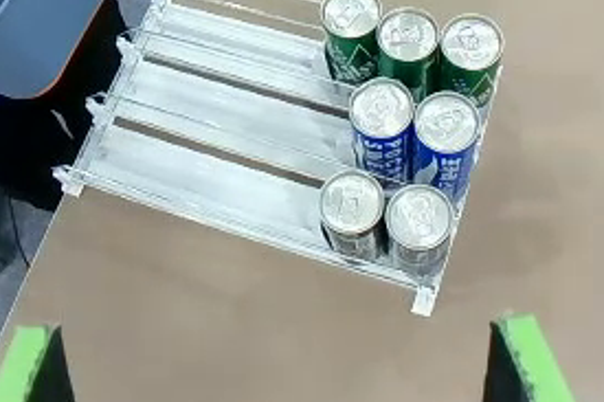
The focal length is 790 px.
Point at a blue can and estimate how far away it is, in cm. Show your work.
Position in the image: (444, 121)
Opposite edges: (416, 147), (475, 147)
Span in the image = 475 - 416 = 59 px
Physical span: about 4.6 cm
Depth = focal length * physical span / span in the image = 790 * 4.6 / 59 = 61.6 cm
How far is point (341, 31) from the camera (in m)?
0.652
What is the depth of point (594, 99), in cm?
74.3
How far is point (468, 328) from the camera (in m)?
0.670
